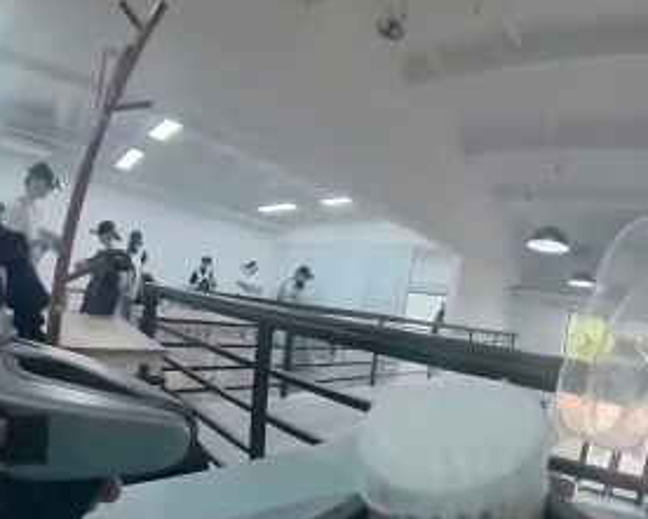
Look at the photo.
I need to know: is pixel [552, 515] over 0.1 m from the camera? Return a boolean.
false
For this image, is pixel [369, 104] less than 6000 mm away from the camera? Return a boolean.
true
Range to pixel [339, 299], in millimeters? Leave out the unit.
6418
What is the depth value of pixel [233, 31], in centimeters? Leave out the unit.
316.9
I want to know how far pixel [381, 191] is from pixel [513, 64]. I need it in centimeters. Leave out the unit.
212.9
